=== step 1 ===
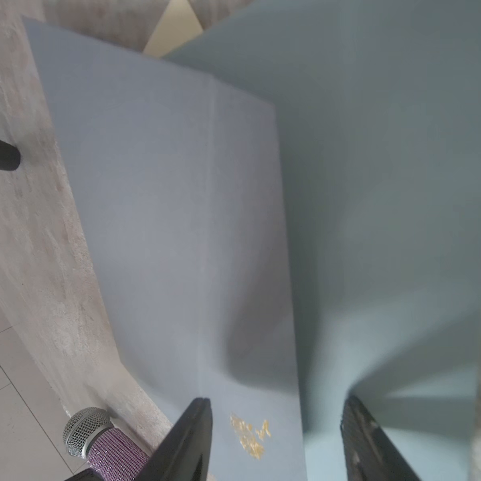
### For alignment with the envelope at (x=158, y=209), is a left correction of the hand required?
Yes

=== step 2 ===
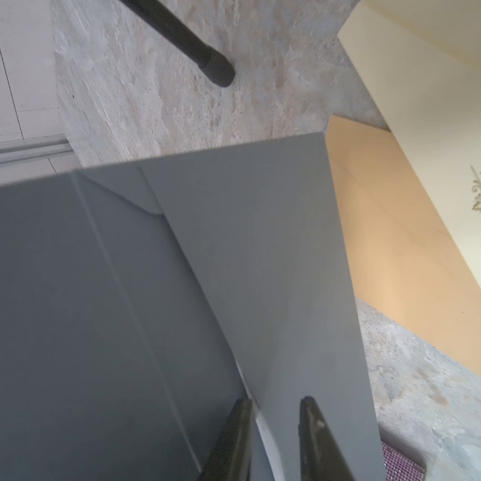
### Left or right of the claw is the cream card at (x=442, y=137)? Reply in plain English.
The answer is right.

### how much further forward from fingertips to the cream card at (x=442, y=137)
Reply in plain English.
8.1 centimetres.

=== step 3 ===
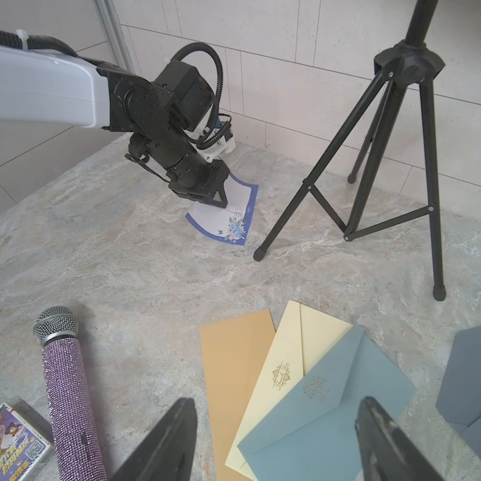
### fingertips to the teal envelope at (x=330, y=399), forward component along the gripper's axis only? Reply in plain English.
Something like 17.4 centimetres.

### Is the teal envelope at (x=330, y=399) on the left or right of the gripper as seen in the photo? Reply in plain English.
Right, as far as I can tell.

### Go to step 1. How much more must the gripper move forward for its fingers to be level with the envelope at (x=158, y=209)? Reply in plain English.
3.6 centimetres or so.

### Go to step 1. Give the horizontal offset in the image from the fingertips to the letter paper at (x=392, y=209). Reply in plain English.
It's 2.9 centimetres right.

